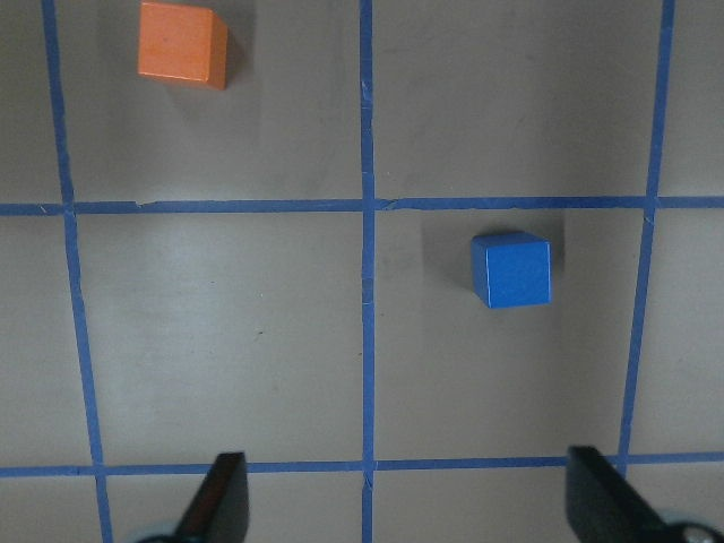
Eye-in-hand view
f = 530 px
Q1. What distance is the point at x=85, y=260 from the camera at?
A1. 438 mm.

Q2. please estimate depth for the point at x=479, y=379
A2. 469 mm.

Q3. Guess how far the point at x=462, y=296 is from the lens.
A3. 453 mm.

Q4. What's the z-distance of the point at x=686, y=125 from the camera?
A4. 428 mm.

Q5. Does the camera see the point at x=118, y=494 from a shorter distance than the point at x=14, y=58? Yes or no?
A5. No.

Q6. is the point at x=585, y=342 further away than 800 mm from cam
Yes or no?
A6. No.

